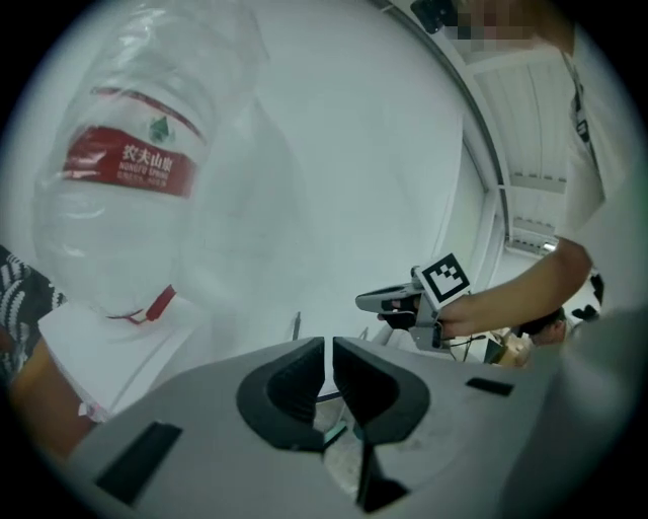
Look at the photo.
(1) So how far away from us is the broom seen at (296, 325) in this picture, in inches? Number only.
Solution: 23.2
(2) So how far is the broom seen at (296, 325) from the spot at (426, 256), in inches? Number only.
Solution: 32.9
(3) I'm trying to figure out if the spot at (280, 153) or the spot at (426, 256) is closer to the camera. Which?
Solution: spot at (280, 153)
(4) From where the camera stands, is the spot at (412, 156) or the spot at (407, 286) closer?
Solution: spot at (407, 286)
(5) Given 10 in, is the spot at (240, 178) nearer the camera than that? Return a boolean.
Solution: False
(6) depth check: the spot at (402, 308) beyond the spot at (317, 271)? Return a boolean.
Solution: False
